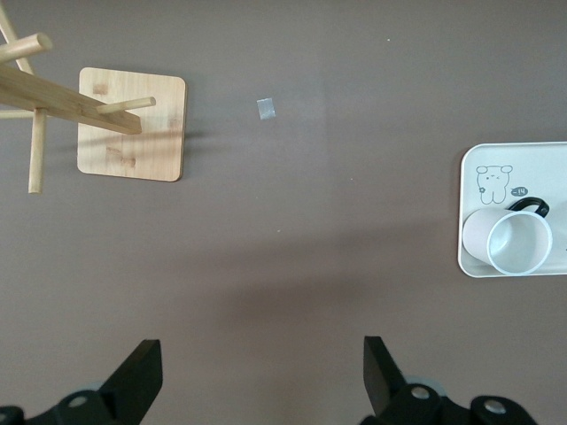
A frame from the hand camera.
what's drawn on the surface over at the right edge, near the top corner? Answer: there's a simple line drawing of a cartoon bear-like animal.
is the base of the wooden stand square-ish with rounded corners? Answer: yes, it is
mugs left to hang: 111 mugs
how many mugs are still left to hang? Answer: 111 mugs
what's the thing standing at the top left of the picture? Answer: a wooden mug rack
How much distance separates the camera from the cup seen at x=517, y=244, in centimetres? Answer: 55.4 centimetres
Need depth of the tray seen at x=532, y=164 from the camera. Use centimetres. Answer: 55.2 centimetres
